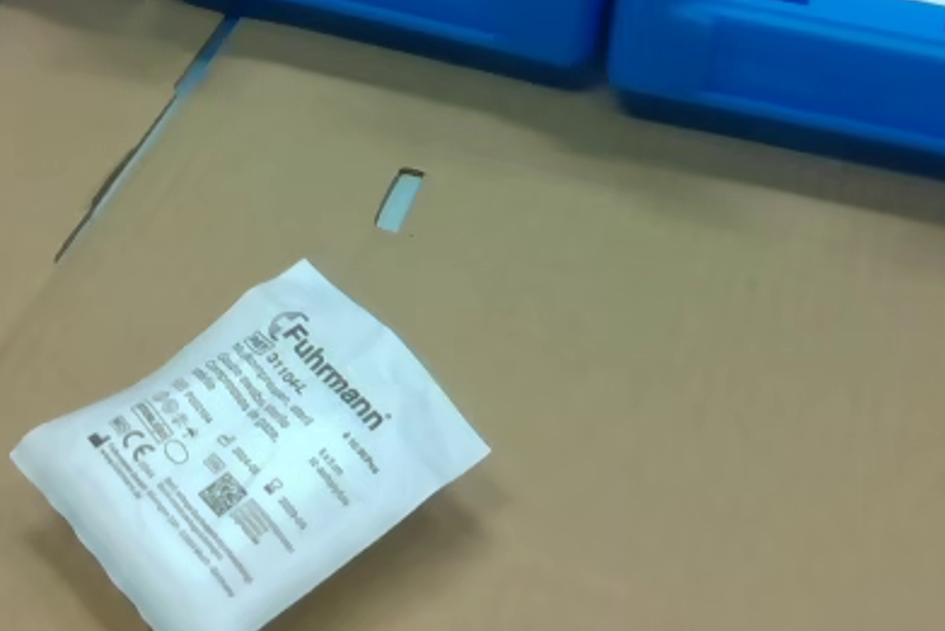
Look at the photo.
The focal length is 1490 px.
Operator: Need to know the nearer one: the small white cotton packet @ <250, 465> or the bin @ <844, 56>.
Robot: small white cotton packet
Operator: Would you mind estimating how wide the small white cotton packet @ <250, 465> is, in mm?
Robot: 86
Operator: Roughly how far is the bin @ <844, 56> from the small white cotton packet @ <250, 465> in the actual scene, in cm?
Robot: 20.8
